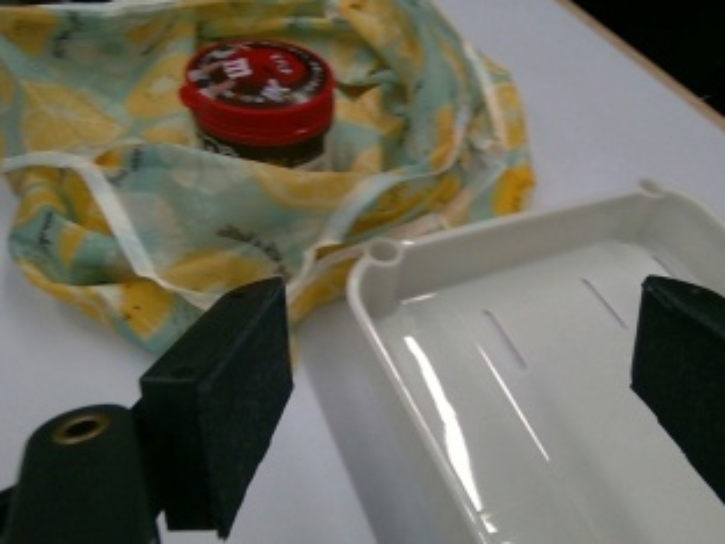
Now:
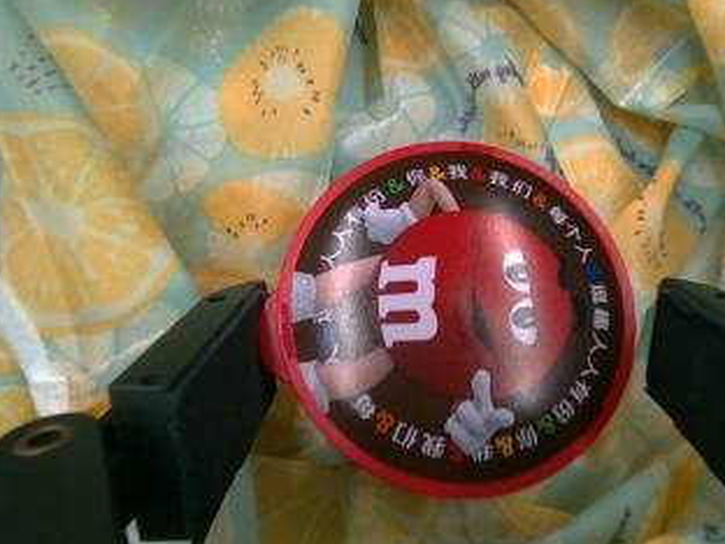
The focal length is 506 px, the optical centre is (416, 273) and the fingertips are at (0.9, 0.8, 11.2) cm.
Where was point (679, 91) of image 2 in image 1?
[371, 69]
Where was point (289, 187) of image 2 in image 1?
[177, 124]
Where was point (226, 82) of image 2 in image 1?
[128, 99]
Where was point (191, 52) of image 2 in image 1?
[106, 88]
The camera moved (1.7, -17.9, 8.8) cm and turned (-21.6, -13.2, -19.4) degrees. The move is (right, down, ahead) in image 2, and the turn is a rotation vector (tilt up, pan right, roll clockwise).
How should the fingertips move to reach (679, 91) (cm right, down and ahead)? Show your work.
In image 1: (371, 69)
Lens distortion: small
With the camera's turn undone = (371, 69) rotated by (21.6, 13.2, 19.4) degrees = (624, -197)
Disparity in y = -197 - 91 = -288 px
Pixels from centre = -197 - 273 = -470 px
Depth = (focal length * move down - pixels from centre * move ahead) / disparity = (506 * (-17.9) - (-470) * 8.8) / (-288) = (-9057.4 - (-4136)) / (-288) = -4921.4 / (-288) = 17.1 cm
Right of the camera = (x - centre x) * depth / focal length = (679 - 416) * 17.1 / 506 = 8.9 cm
Down from the camera = (y - centre y) * depth / focal length = (91 - 273) * 17.1 / 506 = -6.2 cm
Offset = (right, down, depth) - fingertips = (8.9, -6.2, 17.1) - (0.9, 0.8, 11.2) = (8.0, -7.0, 5.9) cm
Between the fingers? no
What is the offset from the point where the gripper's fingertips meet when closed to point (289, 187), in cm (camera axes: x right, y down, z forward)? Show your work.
In image 1: (177, 124)
Lens distortion: small
With the camera's turn undone = (177, 124) rotated by (21.6, 13.2, 19.4) degrees = (375, -167)
Disparity in y = -167 - 187 = -354 px
Pixels from centre = -167 - 273 = -440 px
Depth = (focal length * move down - pixels from centre * move ahead) / disparity = (506 * (-17.9) - (-440) * 8.8) / (-354) = (-9057.4 - (-3872)) / (-354) = -5185.4 / (-354) = 14.6 cm
Right of the camera = (x - centre x) * depth / focal length = (289 - 416) * 14.6 / 506 = -3.7 cm
Down from the camera = (y - centre y) * depth / focal length = (187 - 273) * 14.6 / 506 = -2.5 cm
Offset = (right, down, depth) - fingertips = (-3.7, -2.5, 14.6) - (0.9, 0.8, 11.2) = (-4.6, -3.3, 3.4) cm
Between the fingers? no
